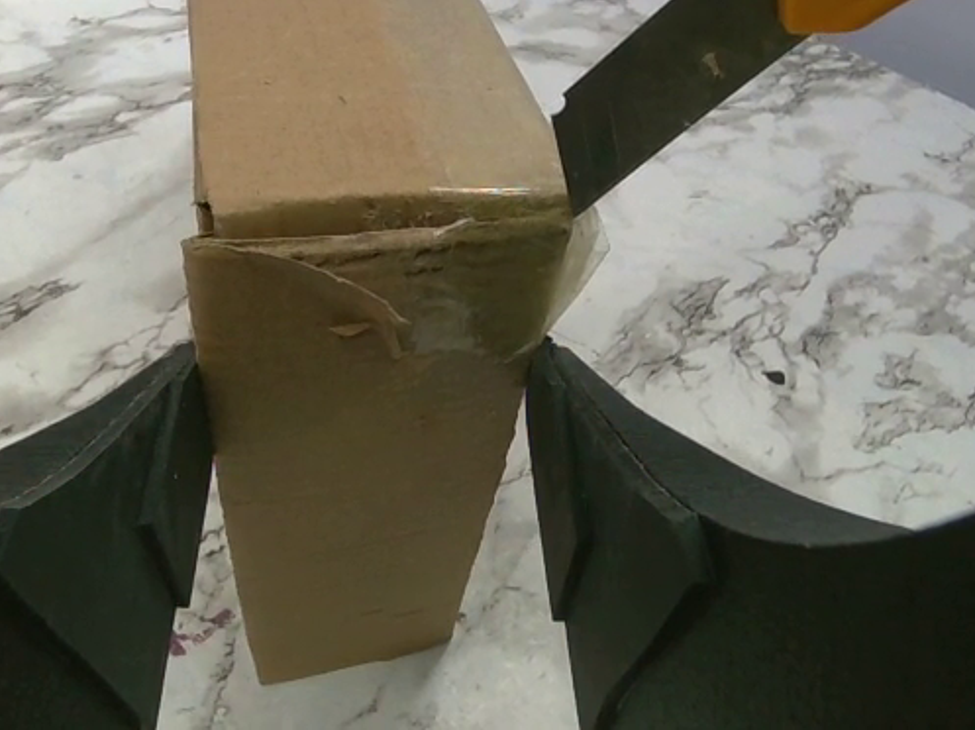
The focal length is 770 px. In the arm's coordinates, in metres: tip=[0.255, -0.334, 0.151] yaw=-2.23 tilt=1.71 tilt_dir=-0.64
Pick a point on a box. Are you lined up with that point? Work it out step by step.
Box: at (344, 85)
Where the gripper would land if lowered vertically: (371, 366)
Gap right in the picture ≈ -0.009 m
Gap up in the picture ≈ 0.027 m
Picture right, in the arm's axes = (cos(yaw), sin(yaw)) = (cos(-2.23), sin(-2.23)) = (-0.612, -0.790)
Picture up, in the arm's axes = (-sin(yaw), cos(yaw)) = (0.790, -0.612)
Move = gap right × picture right + gap up × picture up = -0.009 × (-0.612, -0.790) + 0.027 × (0.790, -0.612) = (0.027, -0.009) m
Target = tip + move = (0.255, -0.334) + (0.027, -0.009) = (0.282, -0.343) m
Distance to move = √(0.027² + (-0.009)²) = 0.028 m
Lined up (within 0.02 m)? 0.028 ≥ 0.02, so no
